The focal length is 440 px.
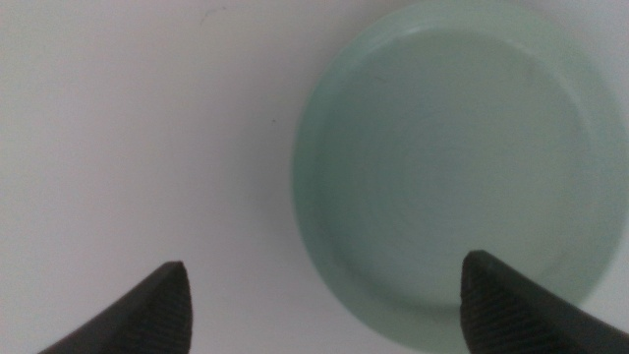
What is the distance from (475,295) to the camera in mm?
109

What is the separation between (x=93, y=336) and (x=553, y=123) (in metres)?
0.25

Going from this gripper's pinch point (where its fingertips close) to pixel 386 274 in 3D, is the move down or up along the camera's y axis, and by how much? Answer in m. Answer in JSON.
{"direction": "down", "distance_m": 0.021}

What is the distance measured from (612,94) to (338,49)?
152mm

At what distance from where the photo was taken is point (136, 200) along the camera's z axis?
229 millimetres

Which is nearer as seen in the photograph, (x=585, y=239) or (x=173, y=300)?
(x=173, y=300)

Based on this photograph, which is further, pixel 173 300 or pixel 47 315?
pixel 47 315

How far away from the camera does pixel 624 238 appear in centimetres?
25.7

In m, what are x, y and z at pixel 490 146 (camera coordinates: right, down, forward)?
(0.097, -0.017, 0.245)

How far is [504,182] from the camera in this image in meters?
0.25

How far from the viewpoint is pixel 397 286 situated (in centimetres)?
24.1

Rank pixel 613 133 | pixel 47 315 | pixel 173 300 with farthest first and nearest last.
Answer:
pixel 613 133, pixel 47 315, pixel 173 300

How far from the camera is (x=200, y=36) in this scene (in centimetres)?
23.1

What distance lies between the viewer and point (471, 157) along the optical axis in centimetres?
24.4

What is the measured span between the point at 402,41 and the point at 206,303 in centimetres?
17.2

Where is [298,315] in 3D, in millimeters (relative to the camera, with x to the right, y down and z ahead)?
(-8, 74, 239)

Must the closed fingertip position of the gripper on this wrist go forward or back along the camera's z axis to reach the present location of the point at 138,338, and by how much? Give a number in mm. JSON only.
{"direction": "back", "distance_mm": 31}

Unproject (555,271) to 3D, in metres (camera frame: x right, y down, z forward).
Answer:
(0.135, 0.053, 0.249)

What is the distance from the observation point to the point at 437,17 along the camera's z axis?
0.777 ft

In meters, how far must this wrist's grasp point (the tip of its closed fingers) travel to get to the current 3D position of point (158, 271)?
0.04

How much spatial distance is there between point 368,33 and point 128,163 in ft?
0.47

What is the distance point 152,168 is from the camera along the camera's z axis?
0.23m

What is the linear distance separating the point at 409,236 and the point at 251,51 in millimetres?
130

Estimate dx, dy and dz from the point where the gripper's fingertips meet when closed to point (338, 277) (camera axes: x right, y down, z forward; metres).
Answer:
(0.009, 0.023, 0.121)

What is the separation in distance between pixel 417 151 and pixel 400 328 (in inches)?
3.82

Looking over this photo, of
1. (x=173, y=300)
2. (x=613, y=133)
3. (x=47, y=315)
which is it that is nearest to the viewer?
(x=173, y=300)
